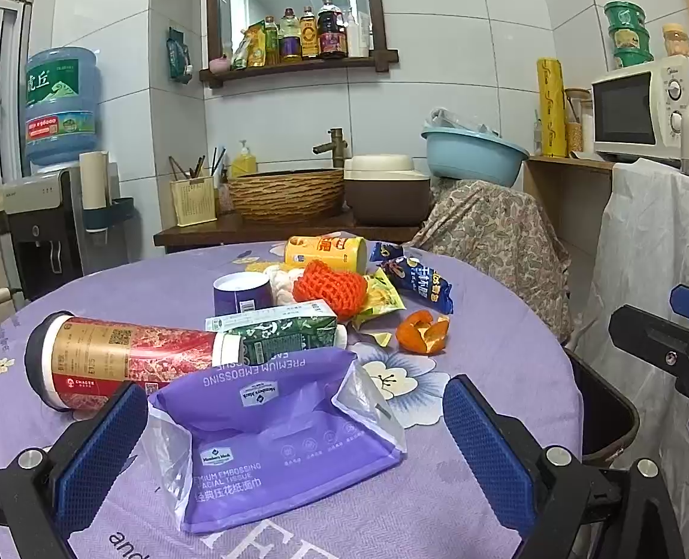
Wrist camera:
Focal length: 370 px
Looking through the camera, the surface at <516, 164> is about 38 in away.
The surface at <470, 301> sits 18 in from the camera.
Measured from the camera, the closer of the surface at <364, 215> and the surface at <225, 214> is the surface at <364, 215>.
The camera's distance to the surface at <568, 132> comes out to 40 in.
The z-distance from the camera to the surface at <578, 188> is 45 in.
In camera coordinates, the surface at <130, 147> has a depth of 39 in.
